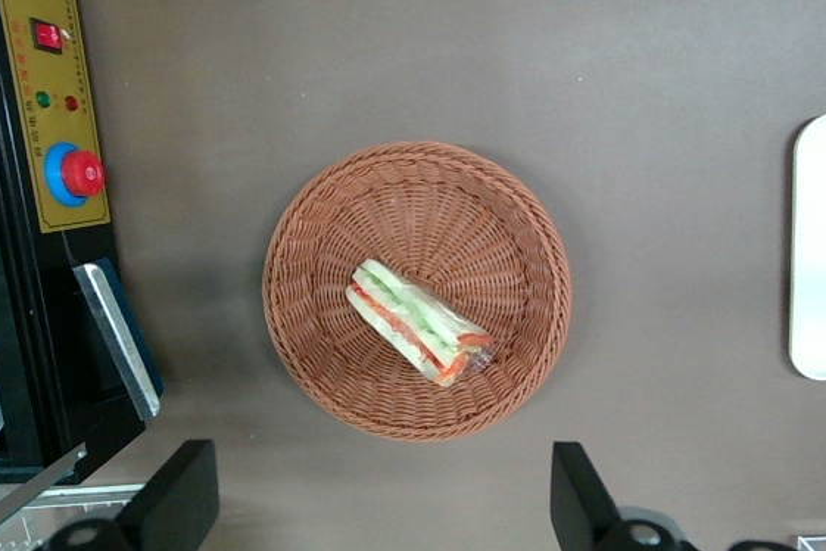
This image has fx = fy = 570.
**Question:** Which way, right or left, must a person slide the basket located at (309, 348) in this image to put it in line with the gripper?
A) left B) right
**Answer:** B) right

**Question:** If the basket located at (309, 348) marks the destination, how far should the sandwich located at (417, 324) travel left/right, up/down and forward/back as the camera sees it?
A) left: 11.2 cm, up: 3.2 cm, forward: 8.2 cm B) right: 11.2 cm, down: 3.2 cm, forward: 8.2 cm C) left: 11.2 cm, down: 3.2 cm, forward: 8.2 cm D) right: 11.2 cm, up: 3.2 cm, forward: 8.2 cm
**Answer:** C) left: 11.2 cm, down: 3.2 cm, forward: 8.2 cm

